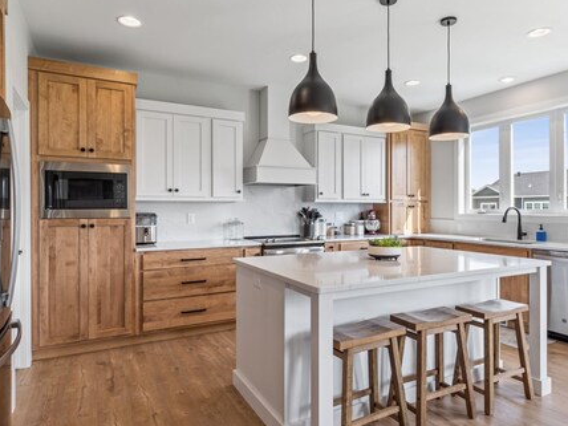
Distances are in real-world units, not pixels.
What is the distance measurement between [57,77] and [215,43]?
1.34 metres

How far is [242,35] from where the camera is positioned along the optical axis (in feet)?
11.5

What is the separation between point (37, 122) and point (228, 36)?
1.71 meters

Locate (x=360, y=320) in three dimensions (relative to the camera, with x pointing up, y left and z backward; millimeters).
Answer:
(-635, -457, -2483)

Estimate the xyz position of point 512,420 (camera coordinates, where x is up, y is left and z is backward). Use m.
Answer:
(-1.21, -1.34, -2.40)

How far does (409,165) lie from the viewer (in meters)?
5.79

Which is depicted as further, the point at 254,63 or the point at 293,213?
the point at 293,213

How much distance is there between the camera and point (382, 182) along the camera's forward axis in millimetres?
5625

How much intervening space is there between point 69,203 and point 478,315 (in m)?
3.29

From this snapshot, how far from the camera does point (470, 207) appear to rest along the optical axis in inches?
214

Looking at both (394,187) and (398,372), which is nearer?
(398,372)

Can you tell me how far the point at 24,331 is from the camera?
3.34 metres

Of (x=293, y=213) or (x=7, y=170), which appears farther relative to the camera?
(x=293, y=213)

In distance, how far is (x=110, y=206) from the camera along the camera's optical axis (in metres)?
3.84

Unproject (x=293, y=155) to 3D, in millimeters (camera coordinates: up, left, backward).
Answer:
(681, -128, -4988)

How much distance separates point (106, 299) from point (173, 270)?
0.59 meters

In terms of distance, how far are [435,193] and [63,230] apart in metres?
4.60

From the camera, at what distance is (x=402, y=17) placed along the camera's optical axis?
3.04 meters

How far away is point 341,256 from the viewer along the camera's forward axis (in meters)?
3.00

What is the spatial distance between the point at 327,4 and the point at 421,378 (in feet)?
8.13

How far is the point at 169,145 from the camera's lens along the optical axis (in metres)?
4.33

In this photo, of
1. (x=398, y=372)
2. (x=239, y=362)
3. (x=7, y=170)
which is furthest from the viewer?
(x=239, y=362)

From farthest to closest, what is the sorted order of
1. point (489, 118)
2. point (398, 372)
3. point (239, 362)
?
point (489, 118), point (239, 362), point (398, 372)
